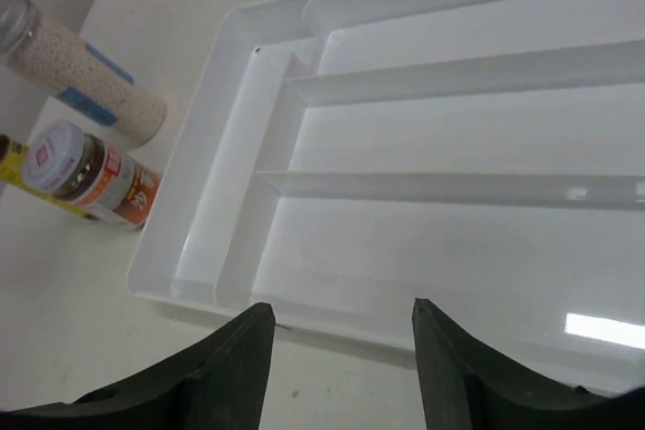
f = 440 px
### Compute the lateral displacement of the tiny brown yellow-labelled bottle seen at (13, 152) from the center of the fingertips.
Around 289 millimeters left.

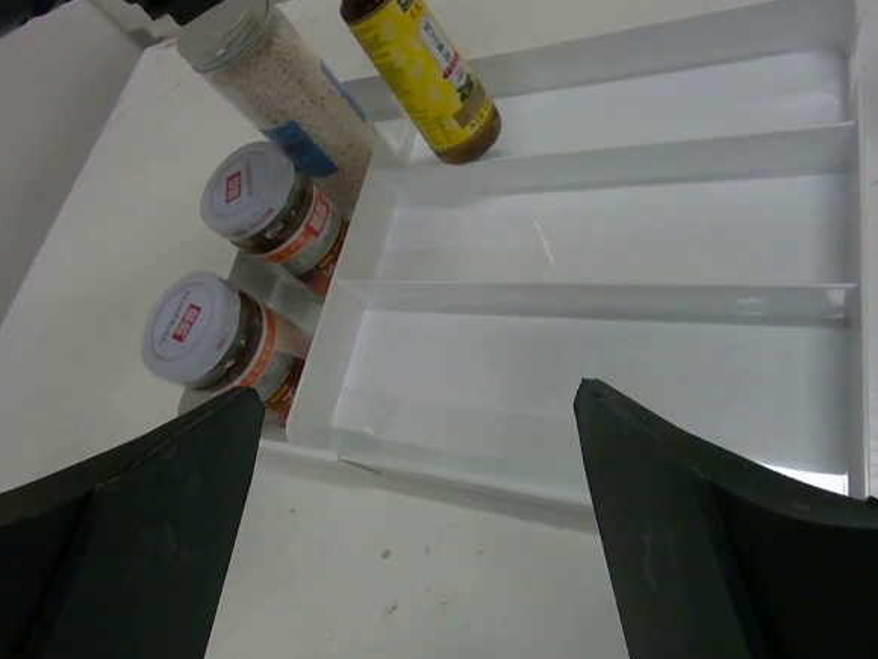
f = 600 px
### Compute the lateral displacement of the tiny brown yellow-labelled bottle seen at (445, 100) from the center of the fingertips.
Around 11 millimeters right.

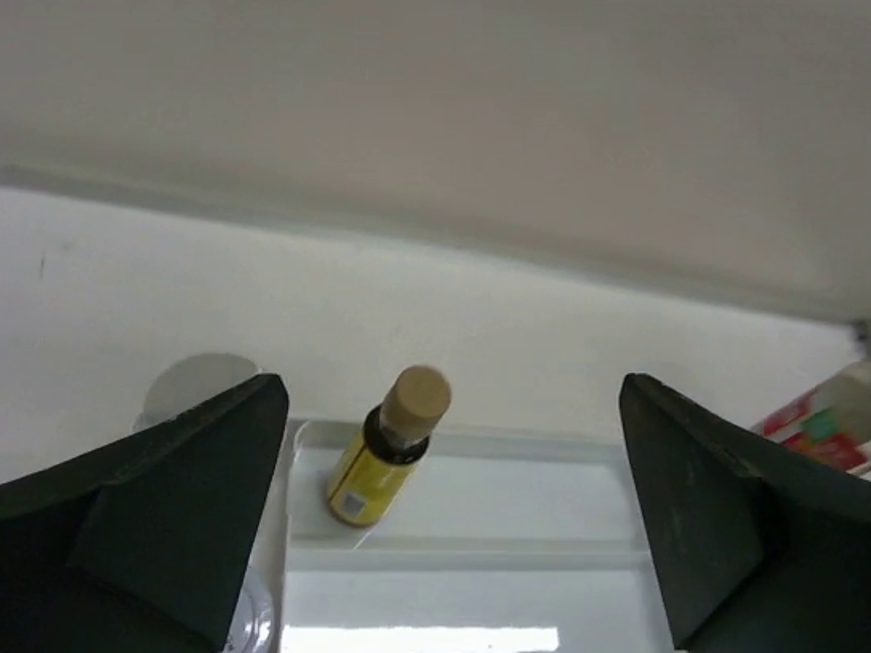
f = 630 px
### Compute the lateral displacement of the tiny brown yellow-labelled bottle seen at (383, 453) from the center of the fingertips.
Around 39 millimeters left.

